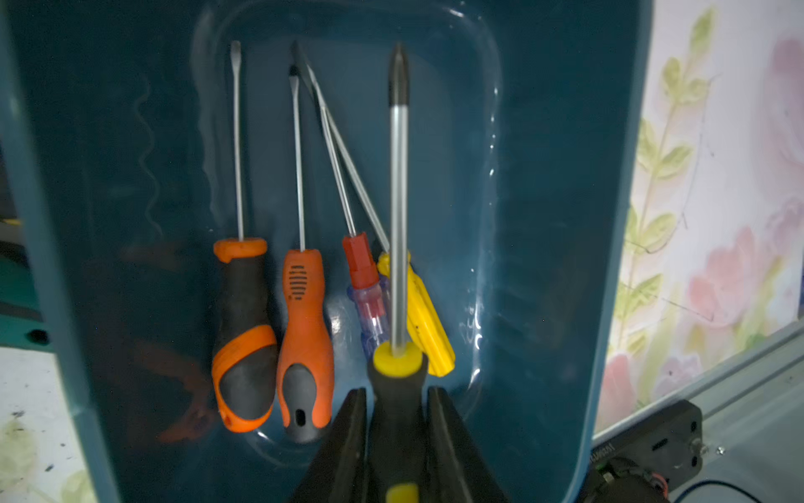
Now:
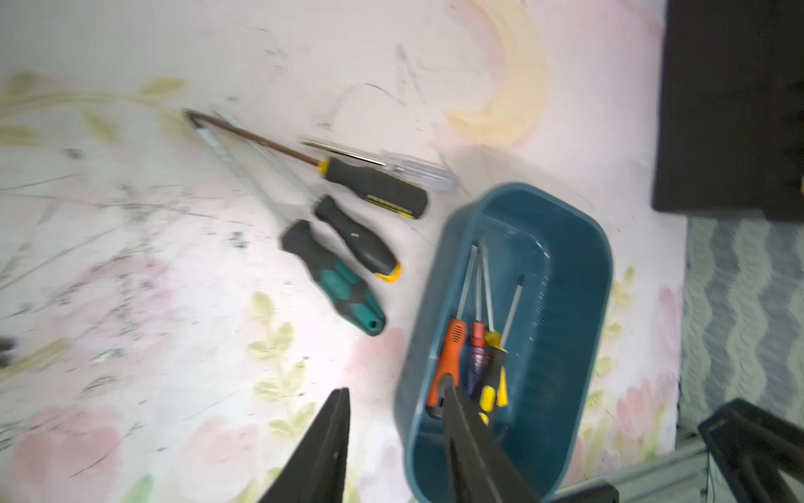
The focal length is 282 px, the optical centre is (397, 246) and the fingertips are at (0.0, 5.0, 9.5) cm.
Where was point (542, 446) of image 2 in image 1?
[534, 430]
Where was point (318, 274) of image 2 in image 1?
out of view
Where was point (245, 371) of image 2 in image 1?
out of view
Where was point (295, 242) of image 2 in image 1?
out of view
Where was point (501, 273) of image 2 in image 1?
[371, 106]
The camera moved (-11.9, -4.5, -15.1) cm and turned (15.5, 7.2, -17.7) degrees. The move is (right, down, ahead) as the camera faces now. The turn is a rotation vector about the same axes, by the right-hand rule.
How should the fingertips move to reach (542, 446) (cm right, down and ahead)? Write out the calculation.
Same point in image 1: (534, 430)
Lens distortion: small
Corrected for the turn = (534, 430) rotated by (-15.5, -7.2, 17.7) degrees = (436, 592)
Shift in y = 592 - 446 = 146 px
Pixels from centre = 592 - 246 = 346 px
Depth = (focal length * move down - pixels from centre * move ahead) / shift = (282 * (-4.5) - 346 * (-15.1)) / 146 = (-1269 - (-5224.6)) / 146 = 3955.6 / 146 = 27.1 cm
Right of the camera ~ 13.9 cm
Down from the camera ~ 18.0 cm
From the fingertips = (right, down, depth) - fingertips = (13.9, 18.0, 27.1) - (0.0, 5.0, 9.5) = (13.9, 13.0, 17.6) cm
Would closing now pinch that exact spot? no
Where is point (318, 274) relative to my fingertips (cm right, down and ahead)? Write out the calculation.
Same point in image 1: out of view, so can't triangulate
Estimated depth ~ 21.3 cm
Right of the camera = (x - centre x) * depth / focal length = (318 - 397) * 21.3 / 282 = -6.0 cm
Down from the camera = (y - centre y) * depth / focal length = (274 - 246) * 21.3 / 282 = 2.1 cm
From the fingertips = (right, down, depth) - fingertips = (-6.0, 2.1, 21.3) - (0.0, 5.0, 9.5) = (-6.0, -2.9, 11.8) cm
Would closing now pinch that exact spot? no
